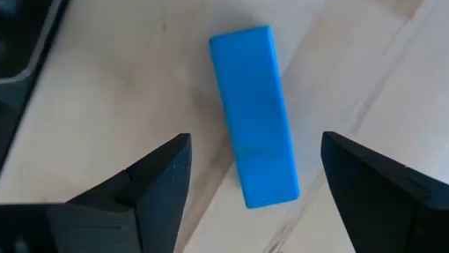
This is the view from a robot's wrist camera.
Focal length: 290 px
How big is the sideways gap from the hand to the blue bar block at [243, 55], and which way? I need it in cm.

About 0.6 centimetres left, I think.

Along the gripper frame's vertical axis, how far is the blue bar block from where the gripper points? I need it in cm.

Go 3.1 centimetres up.

